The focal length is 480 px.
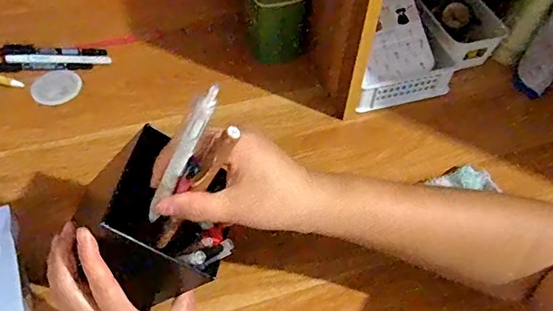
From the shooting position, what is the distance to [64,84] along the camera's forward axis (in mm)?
640

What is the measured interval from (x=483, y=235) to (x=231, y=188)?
8.34 inches

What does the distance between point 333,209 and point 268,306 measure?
0.17m

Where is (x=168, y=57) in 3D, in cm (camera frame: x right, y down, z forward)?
(-15.2, -13.8, 66.9)

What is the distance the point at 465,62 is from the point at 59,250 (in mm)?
543

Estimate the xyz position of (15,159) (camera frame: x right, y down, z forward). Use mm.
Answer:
(-318, 5, 580)

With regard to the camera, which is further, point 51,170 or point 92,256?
point 51,170

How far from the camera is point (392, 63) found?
0.61 metres

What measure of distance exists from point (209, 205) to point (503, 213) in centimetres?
24.5

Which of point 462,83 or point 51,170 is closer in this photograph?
point 51,170

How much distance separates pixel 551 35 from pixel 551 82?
61 mm

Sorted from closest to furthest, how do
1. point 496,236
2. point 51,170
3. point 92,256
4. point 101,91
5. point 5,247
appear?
point 92,256
point 496,236
point 5,247
point 51,170
point 101,91

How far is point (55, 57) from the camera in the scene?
2.168 feet

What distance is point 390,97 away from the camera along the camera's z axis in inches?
24.51

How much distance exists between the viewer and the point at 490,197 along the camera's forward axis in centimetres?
40.4

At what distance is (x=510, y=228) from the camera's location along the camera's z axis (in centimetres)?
39.2

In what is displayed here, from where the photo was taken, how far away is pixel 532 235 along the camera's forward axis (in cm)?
38.8

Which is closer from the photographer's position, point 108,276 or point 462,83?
point 108,276

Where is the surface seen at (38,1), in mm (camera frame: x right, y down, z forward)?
(-317, -205, 632)

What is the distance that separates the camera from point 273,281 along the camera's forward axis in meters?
0.50

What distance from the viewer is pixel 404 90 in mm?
623

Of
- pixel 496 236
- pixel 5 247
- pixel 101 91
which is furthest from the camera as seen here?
pixel 101 91

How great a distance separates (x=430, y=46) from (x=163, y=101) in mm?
368
